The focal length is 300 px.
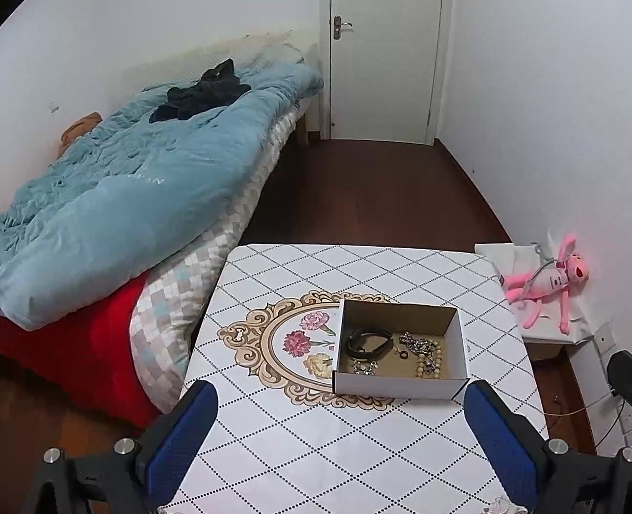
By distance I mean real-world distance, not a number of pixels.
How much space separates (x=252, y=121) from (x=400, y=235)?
83.2cm

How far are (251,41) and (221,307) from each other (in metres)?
2.056

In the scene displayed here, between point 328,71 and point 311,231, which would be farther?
point 328,71

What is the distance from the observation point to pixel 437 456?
0.308m

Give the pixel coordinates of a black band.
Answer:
(369, 344)

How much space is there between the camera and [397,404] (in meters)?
0.373

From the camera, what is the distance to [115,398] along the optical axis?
502 mm

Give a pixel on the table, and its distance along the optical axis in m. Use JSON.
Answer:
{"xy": [317, 452], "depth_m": 0.327}

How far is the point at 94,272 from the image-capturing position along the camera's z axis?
422 millimetres

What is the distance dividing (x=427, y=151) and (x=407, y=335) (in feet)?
7.007

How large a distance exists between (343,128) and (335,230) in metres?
1.261

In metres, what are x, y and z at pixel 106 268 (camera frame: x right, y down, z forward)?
(-0.369, 0.007, 0.437)

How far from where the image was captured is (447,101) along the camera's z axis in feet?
6.306

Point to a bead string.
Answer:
(430, 363)

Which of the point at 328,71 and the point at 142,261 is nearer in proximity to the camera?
the point at 142,261

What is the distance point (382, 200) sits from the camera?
162.0 centimetres

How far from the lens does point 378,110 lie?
2145mm

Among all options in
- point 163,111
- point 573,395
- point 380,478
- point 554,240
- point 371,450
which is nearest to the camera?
point 380,478

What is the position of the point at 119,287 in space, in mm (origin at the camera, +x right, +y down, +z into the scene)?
(-363, 44, 470)

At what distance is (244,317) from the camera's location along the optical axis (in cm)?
50.0

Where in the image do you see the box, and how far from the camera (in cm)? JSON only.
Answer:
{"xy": [398, 385], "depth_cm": 35.0}
